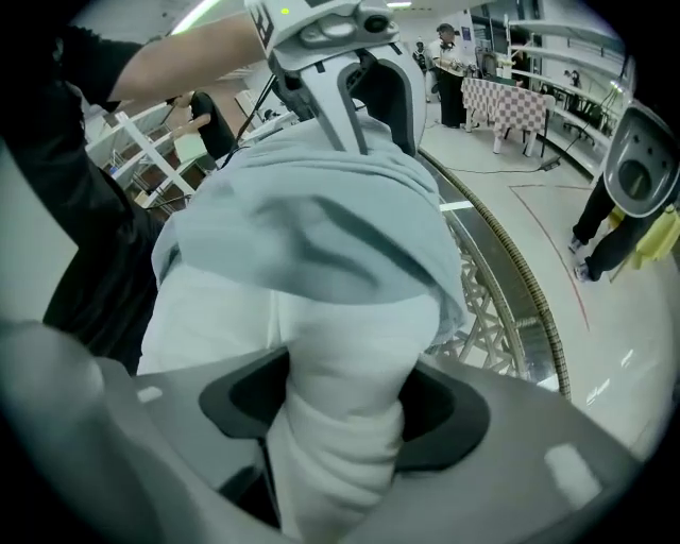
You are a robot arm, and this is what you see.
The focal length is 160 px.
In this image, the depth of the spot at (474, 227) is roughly 19.0 centimeters.
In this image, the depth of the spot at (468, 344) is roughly 13.8 centimeters.
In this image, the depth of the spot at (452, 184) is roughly 23.8 centimeters.
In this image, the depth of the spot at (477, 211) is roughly 19.5 centimeters.
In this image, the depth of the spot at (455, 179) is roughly 23.5 centimeters.
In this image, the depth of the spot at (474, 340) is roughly 13.7 centimeters.
